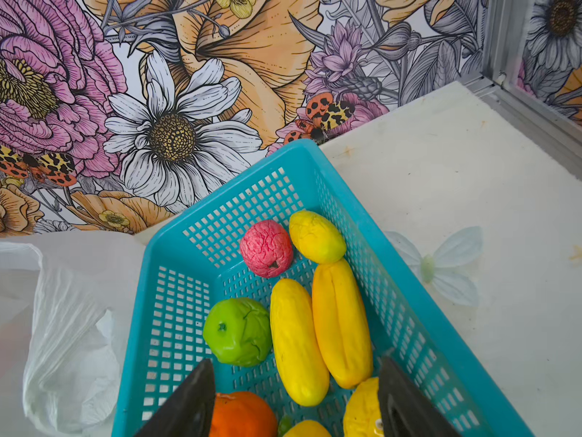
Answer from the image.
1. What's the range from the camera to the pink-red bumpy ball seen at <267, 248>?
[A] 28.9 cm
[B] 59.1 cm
[A] 28.9 cm
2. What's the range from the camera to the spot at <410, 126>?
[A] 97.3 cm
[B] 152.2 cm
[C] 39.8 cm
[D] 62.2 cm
[C] 39.8 cm
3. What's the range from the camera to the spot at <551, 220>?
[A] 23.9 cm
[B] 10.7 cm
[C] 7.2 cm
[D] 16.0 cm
[A] 23.9 cm
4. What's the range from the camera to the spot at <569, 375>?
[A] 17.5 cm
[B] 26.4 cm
[A] 17.5 cm
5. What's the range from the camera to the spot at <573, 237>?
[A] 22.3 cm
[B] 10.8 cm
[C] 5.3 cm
[A] 22.3 cm
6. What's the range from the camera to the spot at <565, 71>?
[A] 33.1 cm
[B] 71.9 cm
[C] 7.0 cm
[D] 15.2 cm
[A] 33.1 cm
